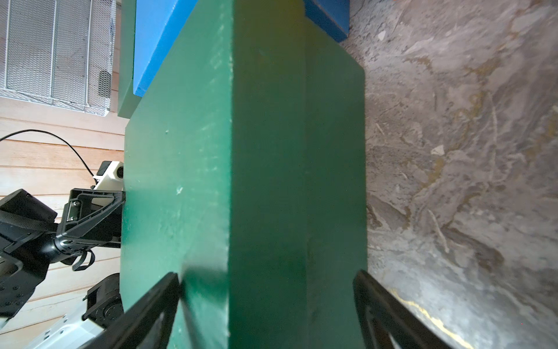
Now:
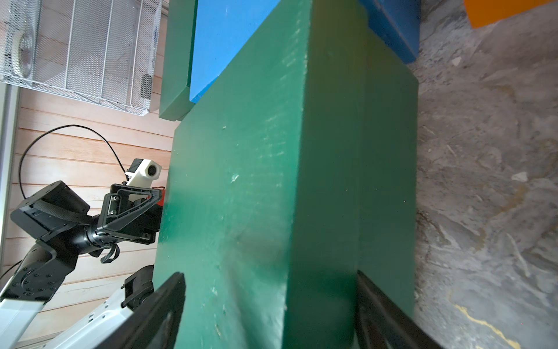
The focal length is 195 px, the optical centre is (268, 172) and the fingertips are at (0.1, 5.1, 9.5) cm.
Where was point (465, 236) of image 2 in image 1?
[393, 216]
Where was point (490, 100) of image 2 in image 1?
[411, 73]
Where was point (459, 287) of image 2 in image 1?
[390, 269]
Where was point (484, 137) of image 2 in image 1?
[407, 112]
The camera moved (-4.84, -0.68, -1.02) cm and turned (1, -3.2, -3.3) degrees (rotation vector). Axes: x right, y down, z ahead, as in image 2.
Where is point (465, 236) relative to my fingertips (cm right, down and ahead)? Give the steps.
In image 1: (393, 216)
Lens distortion: small
Corrected for the turn = (393, 216) rotated by (-1, 3.2, 3.3) degrees = (407, 229)
Shift in x = 407 - 465 = -58 px
Pixels from centre = 407 - 268 = 139 px
Depth = (focal length * move right - pixels from centre * move ahead) / shift = (195 * (-4.84) - 139 * (-1.02)) / (-58) = (-943.8 - (-141.78)) / (-58) = -802.02 / (-58) = 13.8 cm
Right of the camera ≈ 13.9 cm
Down from the camera ≈ 4.2 cm
From the fingertips = (right, down, depth) - fingertips = (13.9, 4.2, 13.8) - (0.1, 5.1, 9.5) = (13.8, -0.9, 4.3) cm
Between the fingers? no
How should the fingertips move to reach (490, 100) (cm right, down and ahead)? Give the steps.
In image 1: (411, 73)
Lens distortion: small
Corrected for the turn = (411, 73) rotated by (-1, 3.2, 3.3) degrees = (433, 82)
Shift in x = 433 - 490 = -57 px
Pixels from centre = 433 - 268 = 165 px
Depth = (focal length * move right - pixels from centre * move ahead) / shift = (195 * (-4.84) - 165 * (-1.02)) / (-57) = (-943.8 - (-168.3)) / (-57) = -775.5 / (-57) = 13.6 cm
Right of the camera ≈ 15.5 cm
Down from the camera ≈ -4.7 cm
From the fingertips = (right, down, depth) - fingertips = (15.5, -4.7, 13.6) - (0.1, 5.1, 9.5) = (15.4, -9.8, 4.1) cm
Between the fingers? no
